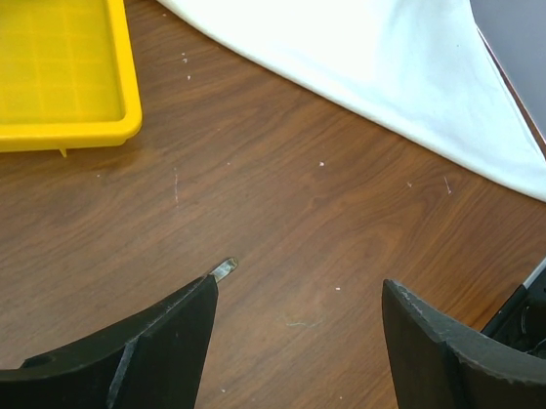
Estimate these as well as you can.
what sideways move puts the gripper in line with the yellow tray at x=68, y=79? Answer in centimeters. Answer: 21.7 cm to the left
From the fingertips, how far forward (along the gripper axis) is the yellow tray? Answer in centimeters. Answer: Roughly 24.6 cm
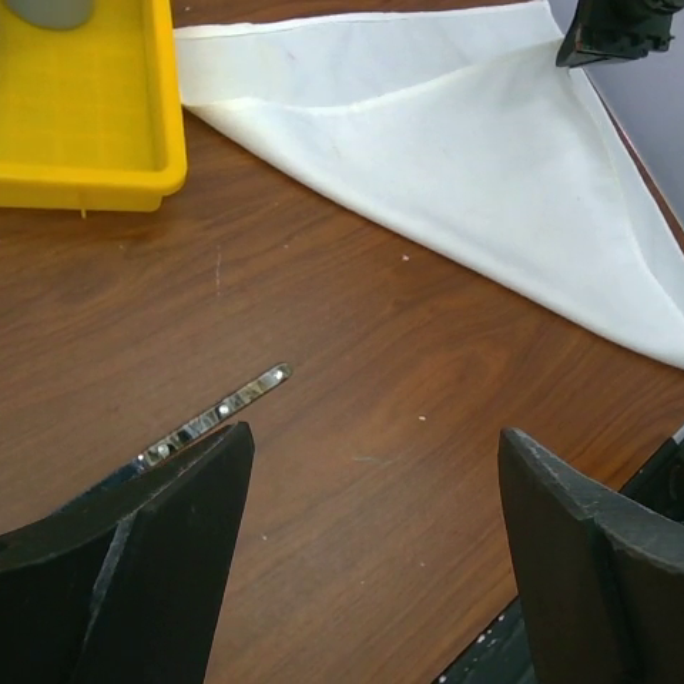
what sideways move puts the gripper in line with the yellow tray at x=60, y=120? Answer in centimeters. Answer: 23.5 cm to the left
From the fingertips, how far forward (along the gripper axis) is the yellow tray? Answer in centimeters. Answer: Roughly 30.2 cm
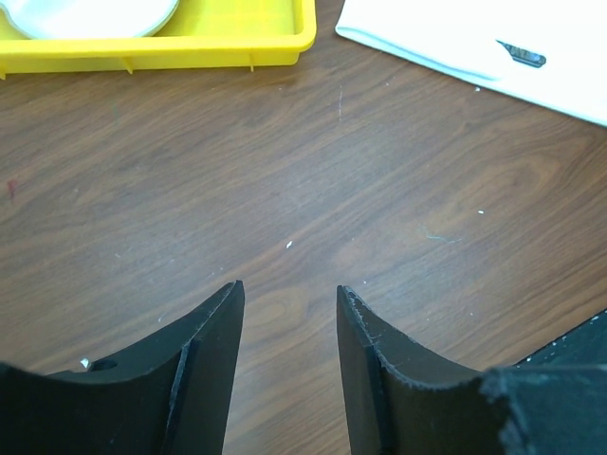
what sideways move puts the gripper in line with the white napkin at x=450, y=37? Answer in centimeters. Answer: 16.6 cm to the right
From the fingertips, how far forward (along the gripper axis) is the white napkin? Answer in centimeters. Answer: Roughly 34.9 cm
